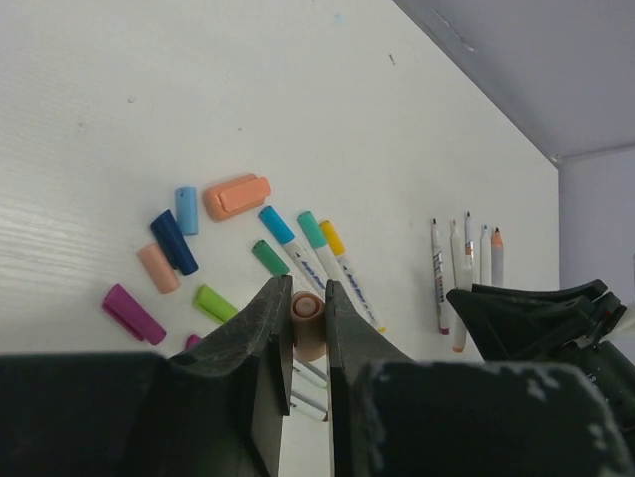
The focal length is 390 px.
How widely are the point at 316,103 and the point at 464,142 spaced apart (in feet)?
0.896

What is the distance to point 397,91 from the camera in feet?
1.406

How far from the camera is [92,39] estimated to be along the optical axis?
225 mm

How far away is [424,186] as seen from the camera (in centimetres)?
45.1

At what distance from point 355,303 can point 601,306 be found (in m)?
0.190

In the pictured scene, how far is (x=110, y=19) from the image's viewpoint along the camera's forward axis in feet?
0.761

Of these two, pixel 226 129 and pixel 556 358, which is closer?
pixel 226 129

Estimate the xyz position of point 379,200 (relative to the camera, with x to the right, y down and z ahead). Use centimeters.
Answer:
(6.2, -3.8, 39.2)

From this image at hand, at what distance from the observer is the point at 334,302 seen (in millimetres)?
113

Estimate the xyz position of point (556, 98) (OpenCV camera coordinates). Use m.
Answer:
(0.401, -0.235, 0.648)

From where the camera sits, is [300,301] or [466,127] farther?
[466,127]

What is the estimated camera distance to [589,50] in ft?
1.742

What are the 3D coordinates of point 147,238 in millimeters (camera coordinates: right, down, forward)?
(-103, 0, 237)

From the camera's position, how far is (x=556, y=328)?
0.299m

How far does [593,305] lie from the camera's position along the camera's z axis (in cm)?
29.2

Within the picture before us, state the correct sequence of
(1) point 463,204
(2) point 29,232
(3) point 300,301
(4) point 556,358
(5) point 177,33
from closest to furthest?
(3) point 300,301 < (2) point 29,232 < (5) point 177,33 < (4) point 556,358 < (1) point 463,204

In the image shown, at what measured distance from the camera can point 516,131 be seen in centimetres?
66.2

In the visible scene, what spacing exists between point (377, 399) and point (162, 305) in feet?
0.761

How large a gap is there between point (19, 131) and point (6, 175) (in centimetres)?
2.4

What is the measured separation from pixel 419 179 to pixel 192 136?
10.69 inches

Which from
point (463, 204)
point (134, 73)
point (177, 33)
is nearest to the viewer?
point (134, 73)

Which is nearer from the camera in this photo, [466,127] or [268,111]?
[268,111]

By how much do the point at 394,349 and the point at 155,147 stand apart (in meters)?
0.217
